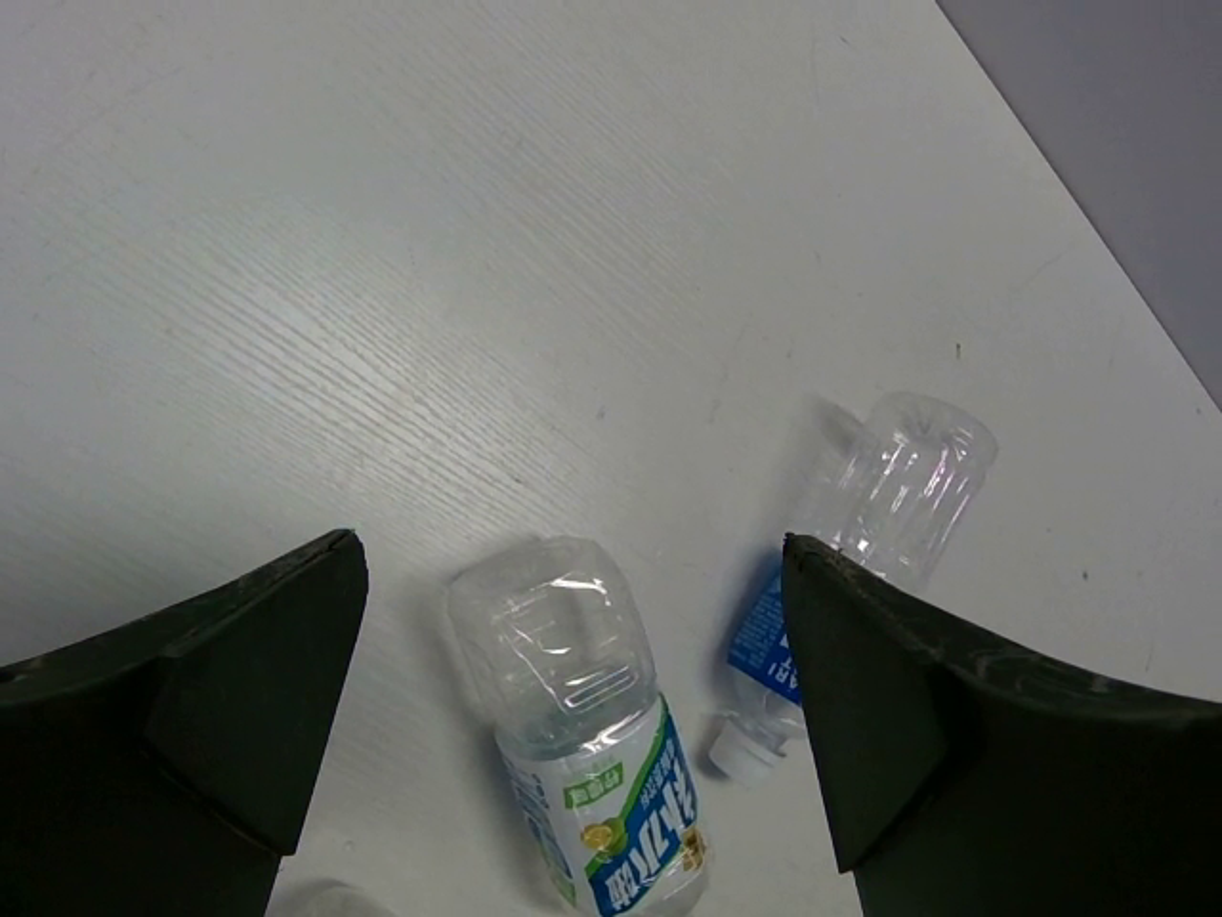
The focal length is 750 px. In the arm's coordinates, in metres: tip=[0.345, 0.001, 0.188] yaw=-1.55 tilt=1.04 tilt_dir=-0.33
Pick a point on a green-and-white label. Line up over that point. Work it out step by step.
Green-and-white label: pixel (608, 810)
Where the gripper would land: (366, 530)
Gap right in the picture ≈ 0.076 m
Gap up in the picture ≈ -0.104 m
Picture right, in the arm's axes = (cos(yaw), sin(yaw)) = (cos(-1.55), sin(-1.55)) = (0.021, -1.000)
Picture up, in the arm's axes = (-sin(yaw), cos(yaw)) = (1.000, 0.021)
Move = gap right * picture right + gap up * picture up = 0.076 * (0.021, -1.000) + (-0.104) * (1.000, 0.021) = (-0.102, -0.078) m
Target = tip + move = (0.345, 0.001) + (-0.102, -0.078) = (0.243, -0.077) m
Distance to move = sqrt((-0.102)^2 + (-0.078)^2) = 0.128 m
Lined up to begin with (within 0.02 m)? 0.128 >= 0.02, so no
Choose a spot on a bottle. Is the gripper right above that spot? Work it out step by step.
Bottle: pixel (545, 619)
Where the gripper would land: (366, 530)
Gap right in the picture ≈ 0.052 m
Gap up in the picture ≈ -0.032 m
Picture right, in the arm's axes = (cos(yaw), sin(yaw)) = (cos(-1.55), sin(-1.55)) = (0.021, -1.000)
Picture up, in the arm's axes = (-sin(yaw), cos(yaw)) = (1.000, 0.021)
Move = gap right * picture right + gap up * picture up = 0.052 * (0.021, -1.000) + (-0.032) * (1.000, 0.021) = (-0.031, -0.053) m
Target = tip + move = (0.345, 0.001) + (-0.031, -0.053) = (0.314, -0.052) m
Distance to move = sqrt((-0.031)^2 + (-0.053)^2) = 0.061 m
Lined up (within 0.02 m)? 0.061 >= 0.02, so no
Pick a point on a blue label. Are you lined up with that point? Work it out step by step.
Blue label: pixel (659, 810)
Where the gripper would land: (366, 530)
Gap right in the picture ≈ 0.099 m
Gap up in the picture ≈ -0.108 m
Picture right, in the arm's axes = (cos(yaw), sin(yaw)) = (cos(-1.55), sin(-1.55)) = (0.021, -1.000)
Picture up, in the arm's axes = (-sin(yaw), cos(yaw)) = (1.000, 0.021)
Move = gap right * picture right + gap up * picture up = 0.099 * (0.021, -1.000) + (-0.108) * (1.000, 0.021) = (-0.106, -0.101) m
Target = tip + move = (0.345, 0.001) + (-0.106, -0.101) = (0.239, -0.100) m
Distance to move = sqrt((-0.106)^2 + (-0.101)^2) = 0.146 m
Lined up (within 0.02 m)? 0.146 >= 0.02, so no
